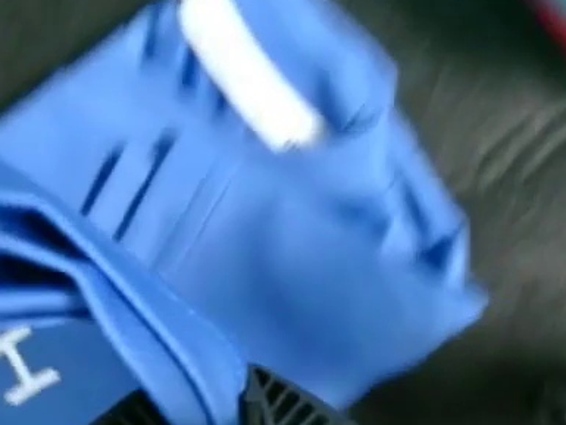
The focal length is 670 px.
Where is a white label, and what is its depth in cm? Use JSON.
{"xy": [249, 61], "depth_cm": 19.4}
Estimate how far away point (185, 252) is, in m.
0.200
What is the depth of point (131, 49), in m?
0.199
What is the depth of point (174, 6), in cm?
19.8
